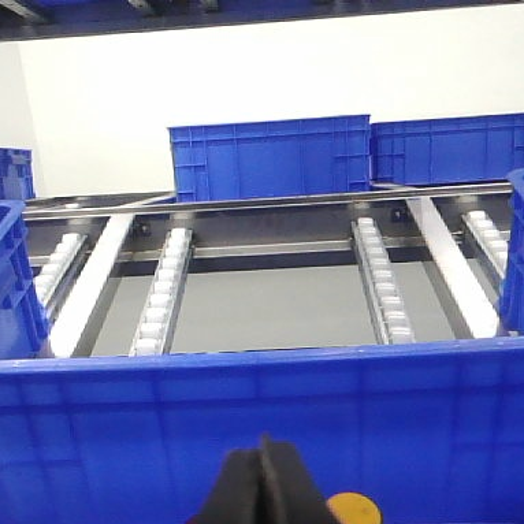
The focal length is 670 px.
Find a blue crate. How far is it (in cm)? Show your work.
Position in the image: (304, 156)
Opposite edges: (174, 165), (368, 152)
Size in the image = √((368 − 174)² + (165 − 152)²) = 194 px
Actual size ≈ 42.3 cm
Depth = focal length × actual size / size in the image = 670 × 42.3 / 194 = 146.1 cm
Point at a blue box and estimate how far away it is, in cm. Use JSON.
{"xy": [468, 149], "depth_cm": 181.3}
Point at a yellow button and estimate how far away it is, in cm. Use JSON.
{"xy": [356, 512], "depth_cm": 43.6}
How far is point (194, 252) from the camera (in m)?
1.135
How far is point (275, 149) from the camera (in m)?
1.466
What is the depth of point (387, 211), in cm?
111.6
